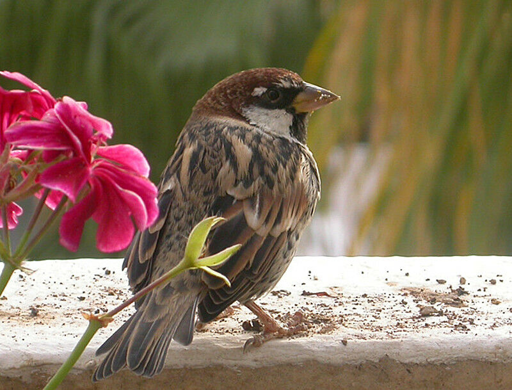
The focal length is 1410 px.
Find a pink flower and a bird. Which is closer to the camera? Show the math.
Pink flower: at (89, 175), depth ≈ 33.9 cm
Bird: at (236, 188), depth ≈ 51.0 cm
Comparison: 33.9 < 51.0
Closer: pink flower
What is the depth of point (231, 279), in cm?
48.5
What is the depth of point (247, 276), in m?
0.49
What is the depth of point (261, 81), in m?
0.55
